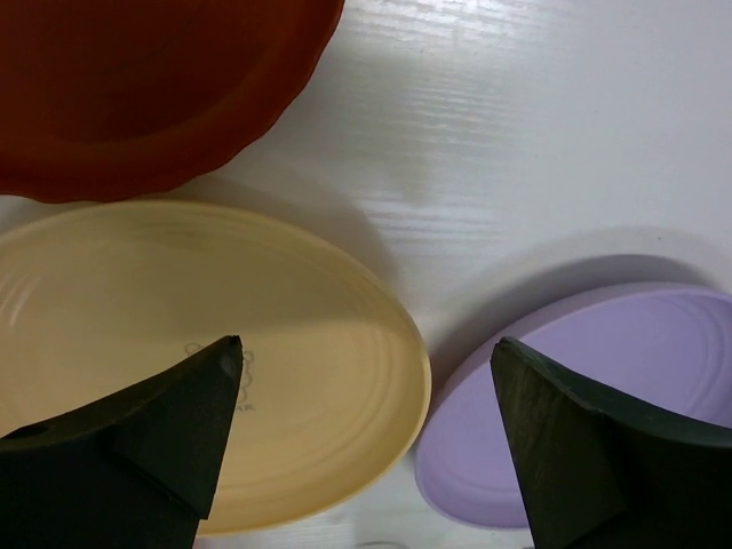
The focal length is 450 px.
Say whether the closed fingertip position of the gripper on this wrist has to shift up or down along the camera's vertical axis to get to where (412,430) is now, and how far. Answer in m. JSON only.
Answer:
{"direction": "down", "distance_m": 0.051}

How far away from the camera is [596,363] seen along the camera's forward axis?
0.790 ft

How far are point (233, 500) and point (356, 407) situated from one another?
93mm

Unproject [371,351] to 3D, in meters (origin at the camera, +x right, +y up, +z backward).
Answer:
(-0.001, -0.033, -0.205)

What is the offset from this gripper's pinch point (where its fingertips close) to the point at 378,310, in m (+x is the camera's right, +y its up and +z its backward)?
(0.004, 0.009, -0.038)

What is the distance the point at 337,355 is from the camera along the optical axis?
206mm

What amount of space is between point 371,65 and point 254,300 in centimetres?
9.7

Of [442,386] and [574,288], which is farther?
[442,386]

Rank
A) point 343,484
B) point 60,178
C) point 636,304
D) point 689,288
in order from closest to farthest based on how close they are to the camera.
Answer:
point 60,178
point 689,288
point 636,304
point 343,484

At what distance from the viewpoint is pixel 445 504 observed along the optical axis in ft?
0.87

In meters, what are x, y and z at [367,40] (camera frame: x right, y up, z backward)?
(-0.002, 0.074, -0.137)

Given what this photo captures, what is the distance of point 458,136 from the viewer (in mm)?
159

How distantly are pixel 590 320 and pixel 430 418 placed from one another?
9.2cm

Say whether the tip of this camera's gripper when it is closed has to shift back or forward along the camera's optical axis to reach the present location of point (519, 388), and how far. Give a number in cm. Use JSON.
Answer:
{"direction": "back", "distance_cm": 2.7}

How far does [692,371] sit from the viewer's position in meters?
0.26

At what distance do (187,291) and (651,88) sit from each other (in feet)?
0.61

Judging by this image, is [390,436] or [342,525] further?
[342,525]

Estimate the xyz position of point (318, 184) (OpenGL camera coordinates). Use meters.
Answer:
(-0.020, 0.034, -0.162)

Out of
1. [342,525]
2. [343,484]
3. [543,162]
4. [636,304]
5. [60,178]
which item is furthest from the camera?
[342,525]

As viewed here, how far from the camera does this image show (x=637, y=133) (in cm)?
16.9

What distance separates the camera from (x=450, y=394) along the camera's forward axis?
208mm

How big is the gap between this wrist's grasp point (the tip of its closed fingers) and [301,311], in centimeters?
4.8

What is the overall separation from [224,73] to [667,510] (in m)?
0.15

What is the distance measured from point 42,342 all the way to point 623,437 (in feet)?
0.67

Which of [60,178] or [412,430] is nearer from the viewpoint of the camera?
[60,178]

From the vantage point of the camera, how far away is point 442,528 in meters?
0.33

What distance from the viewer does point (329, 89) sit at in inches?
5.67
